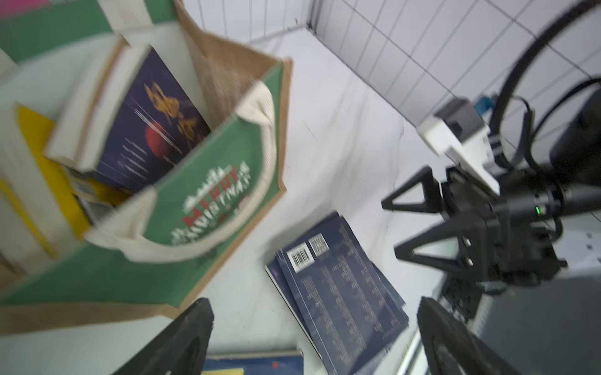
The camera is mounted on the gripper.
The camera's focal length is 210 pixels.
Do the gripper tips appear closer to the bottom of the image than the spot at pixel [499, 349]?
No.
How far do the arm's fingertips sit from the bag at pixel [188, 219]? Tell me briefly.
I'd put it at 14.9 cm.
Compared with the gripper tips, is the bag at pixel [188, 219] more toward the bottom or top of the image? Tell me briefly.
The bag at pixel [188, 219] is closer to the top edge than the gripper tips.
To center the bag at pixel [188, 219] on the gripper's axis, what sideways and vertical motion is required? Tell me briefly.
The gripper should go 11.1 cm left and 2.2 cm down.
